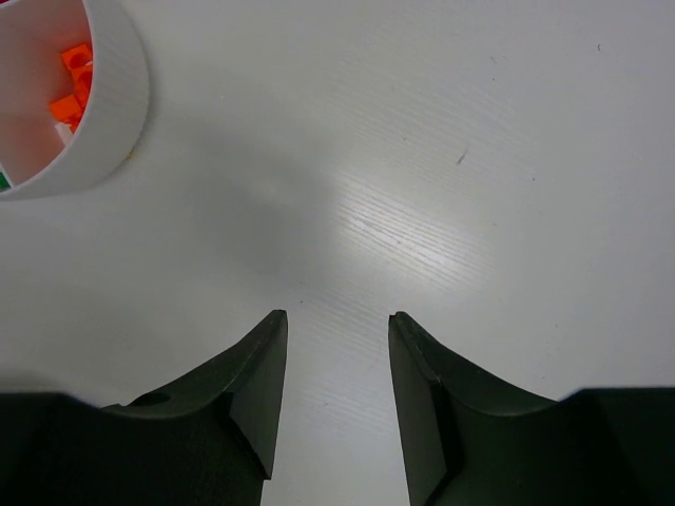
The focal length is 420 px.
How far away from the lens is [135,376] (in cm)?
31.8

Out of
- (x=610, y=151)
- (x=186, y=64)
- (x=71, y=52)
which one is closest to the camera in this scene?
(x=71, y=52)

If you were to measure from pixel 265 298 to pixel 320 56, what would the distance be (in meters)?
0.18

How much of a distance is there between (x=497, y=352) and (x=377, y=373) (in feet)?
0.33

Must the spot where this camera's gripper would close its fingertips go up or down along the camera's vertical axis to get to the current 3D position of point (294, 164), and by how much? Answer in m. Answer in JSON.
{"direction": "up", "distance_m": 0.089}

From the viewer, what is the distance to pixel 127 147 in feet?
0.85

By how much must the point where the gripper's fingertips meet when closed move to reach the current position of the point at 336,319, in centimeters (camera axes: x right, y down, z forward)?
(-0.4, 2.6, 17.4)

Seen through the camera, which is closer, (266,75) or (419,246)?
(266,75)

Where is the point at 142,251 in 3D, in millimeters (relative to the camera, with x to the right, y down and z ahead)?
(-148, -5, 301)

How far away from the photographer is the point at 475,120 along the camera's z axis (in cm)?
30.6

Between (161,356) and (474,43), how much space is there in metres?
0.33

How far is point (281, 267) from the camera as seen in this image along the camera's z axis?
0.31 m

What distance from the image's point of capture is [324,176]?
0.994 ft

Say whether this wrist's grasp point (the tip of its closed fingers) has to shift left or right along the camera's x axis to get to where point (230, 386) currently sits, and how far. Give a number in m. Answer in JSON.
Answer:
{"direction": "left", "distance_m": 0.020}

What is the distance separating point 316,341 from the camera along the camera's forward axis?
325mm

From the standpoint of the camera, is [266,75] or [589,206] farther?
[589,206]

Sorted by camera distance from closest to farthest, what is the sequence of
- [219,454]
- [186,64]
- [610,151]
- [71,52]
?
[219,454] < [71,52] < [186,64] < [610,151]

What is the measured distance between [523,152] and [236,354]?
0.29 metres

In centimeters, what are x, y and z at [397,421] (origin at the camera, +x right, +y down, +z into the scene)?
(4.3, 13.5, 34.4)

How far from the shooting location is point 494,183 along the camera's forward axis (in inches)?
12.41

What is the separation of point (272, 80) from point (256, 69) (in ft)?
0.04

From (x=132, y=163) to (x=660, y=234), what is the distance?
0.41m

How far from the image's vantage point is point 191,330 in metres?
0.32

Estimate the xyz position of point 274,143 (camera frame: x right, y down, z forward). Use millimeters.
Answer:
(-50, -82, 296)

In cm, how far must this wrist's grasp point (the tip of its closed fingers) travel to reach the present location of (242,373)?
6.4

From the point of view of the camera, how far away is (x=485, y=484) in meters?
0.06

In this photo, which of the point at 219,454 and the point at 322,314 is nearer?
the point at 219,454
